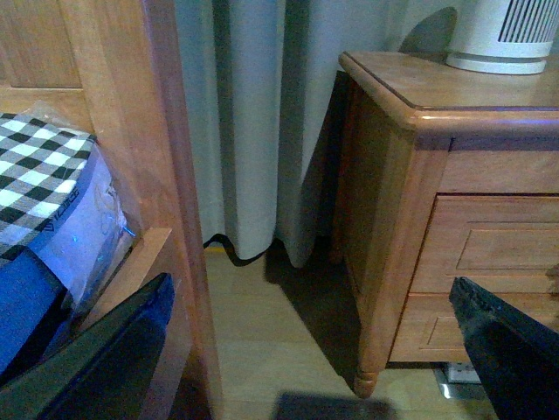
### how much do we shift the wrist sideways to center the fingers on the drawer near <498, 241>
Something like 250 millimeters right.

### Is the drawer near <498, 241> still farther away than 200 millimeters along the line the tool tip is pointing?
Yes

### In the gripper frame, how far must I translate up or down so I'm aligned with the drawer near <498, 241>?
It's 161 millimeters down.

